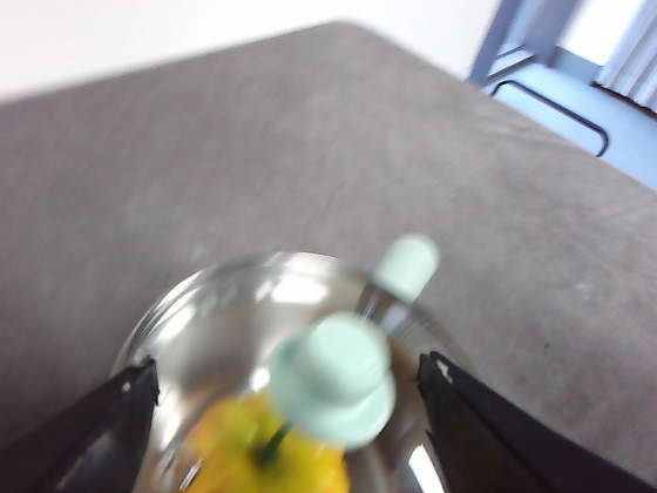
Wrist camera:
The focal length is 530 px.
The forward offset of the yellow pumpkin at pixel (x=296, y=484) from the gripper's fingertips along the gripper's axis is 7 centimeters.
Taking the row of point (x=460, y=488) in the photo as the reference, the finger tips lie above it.
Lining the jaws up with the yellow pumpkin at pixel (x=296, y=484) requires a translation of 0 centimeters to the right and 10 centimeters down.
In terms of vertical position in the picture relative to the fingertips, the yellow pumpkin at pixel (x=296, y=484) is further down.
